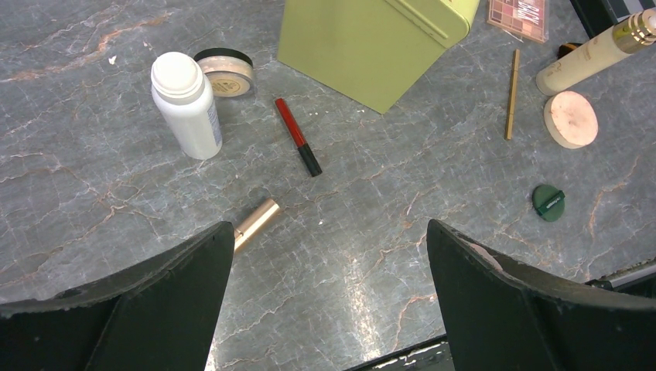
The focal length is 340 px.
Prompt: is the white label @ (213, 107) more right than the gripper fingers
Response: no

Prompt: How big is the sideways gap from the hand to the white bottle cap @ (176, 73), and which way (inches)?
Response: left by 4.1 inches

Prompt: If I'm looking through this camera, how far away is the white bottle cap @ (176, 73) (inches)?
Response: 8.9 inches

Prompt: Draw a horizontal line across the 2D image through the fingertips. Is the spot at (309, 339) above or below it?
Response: below

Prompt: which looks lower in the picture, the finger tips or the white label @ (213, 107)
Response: the finger tips

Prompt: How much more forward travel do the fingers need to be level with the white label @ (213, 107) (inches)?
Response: 5.7 inches

